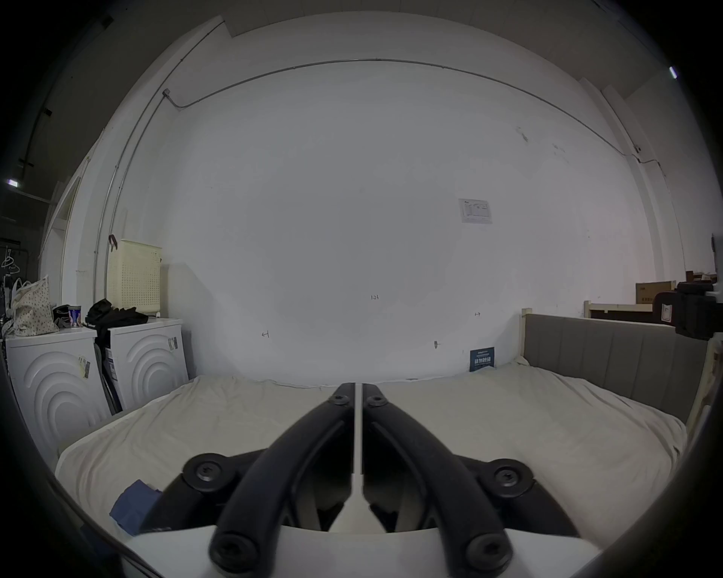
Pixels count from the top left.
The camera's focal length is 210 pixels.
Looking through the camera, point (248, 242) is about 46.6 in away.
Point (205, 294) is at a depth of 46.3 in.
Between point (514, 135) and point (248, 242), the distance is 88.5 in.
Point (502, 323) lies at a distance from point (220, 441) of about 59.7 in.
